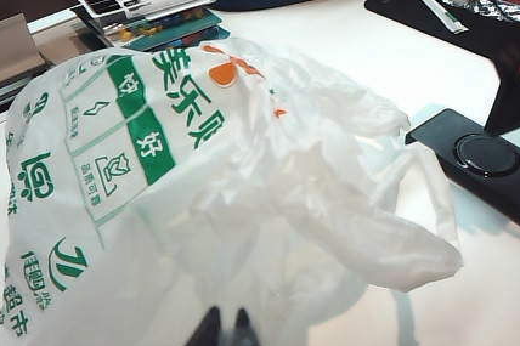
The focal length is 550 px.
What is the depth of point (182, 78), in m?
0.33
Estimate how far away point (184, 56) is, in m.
0.34
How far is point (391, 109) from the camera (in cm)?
47.9
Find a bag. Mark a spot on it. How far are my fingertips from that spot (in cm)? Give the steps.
Where the fingertips would meet: at (226, 329), depth ≈ 9.5 cm
Bag: at (225, 174), depth ≈ 26.9 cm
Forward = object depth − fingertip depth = 26.9 − 9.5 = 17.4 cm
Right of the fingertips ≈ -1.8 cm
Down from the fingertips ≈ -0.6 cm
Straight-line distance = √(forward² + right² + down²) = √(17.4² + (-1.8)² + (-0.6)²) = 17.5 cm
